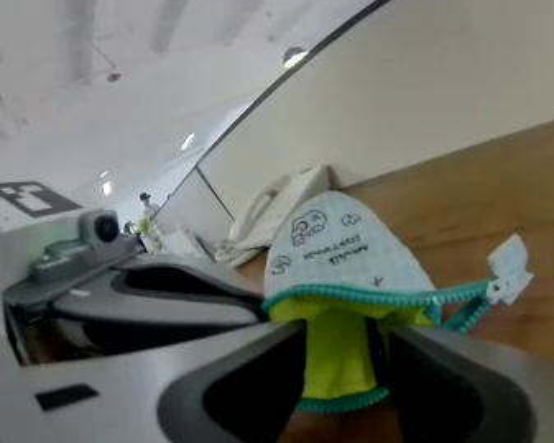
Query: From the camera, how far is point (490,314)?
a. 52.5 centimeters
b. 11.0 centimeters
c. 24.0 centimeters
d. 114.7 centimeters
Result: b.
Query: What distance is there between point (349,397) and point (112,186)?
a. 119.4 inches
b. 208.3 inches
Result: b.
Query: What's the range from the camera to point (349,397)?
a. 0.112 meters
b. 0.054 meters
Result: a.
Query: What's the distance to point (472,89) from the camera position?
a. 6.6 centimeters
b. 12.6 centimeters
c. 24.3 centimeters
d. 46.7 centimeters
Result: c.
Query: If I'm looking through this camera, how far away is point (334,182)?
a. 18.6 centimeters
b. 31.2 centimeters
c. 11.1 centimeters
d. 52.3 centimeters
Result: d.
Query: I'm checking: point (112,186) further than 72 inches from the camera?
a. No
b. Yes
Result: b.
